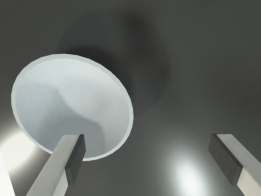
The approach depth from the fingertips to the bowl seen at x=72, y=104 is about 64 mm.
The bowl is positioned to the gripper's left.
